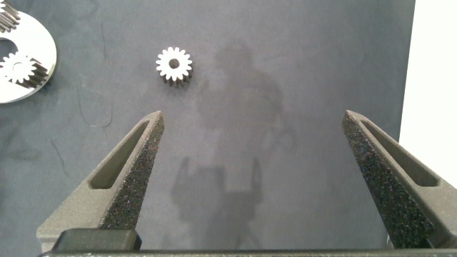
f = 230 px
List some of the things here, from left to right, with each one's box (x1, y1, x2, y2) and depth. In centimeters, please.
1. small white gear: [0, 52, 47, 89]; 30.4 cm
2. small white gear: [156, 47, 193, 88]; 34.4 cm

